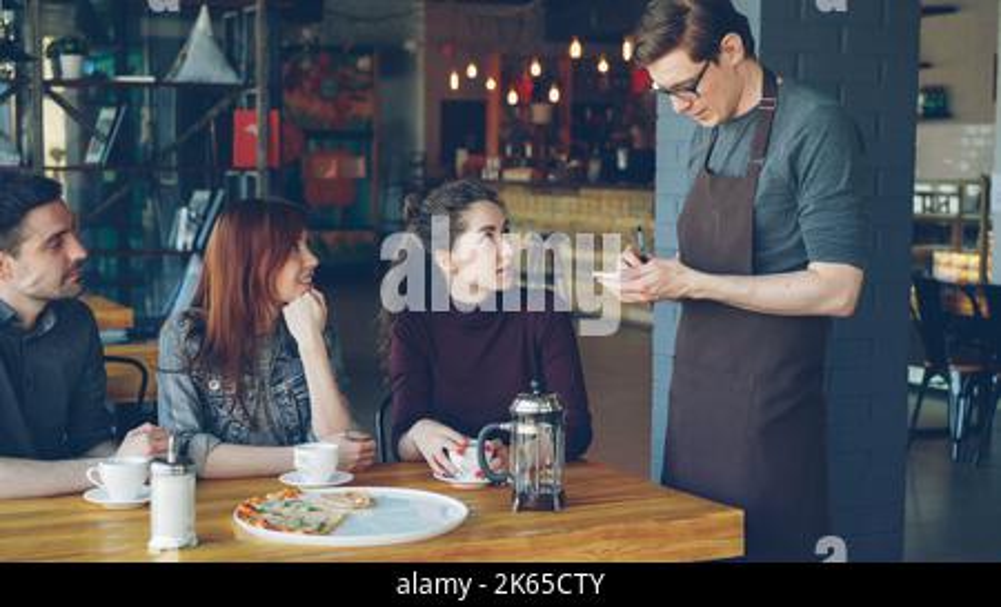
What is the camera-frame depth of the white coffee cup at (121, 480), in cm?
264.1
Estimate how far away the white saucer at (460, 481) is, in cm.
283.0
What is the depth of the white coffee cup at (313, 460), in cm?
282.6
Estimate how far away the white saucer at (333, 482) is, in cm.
284.2
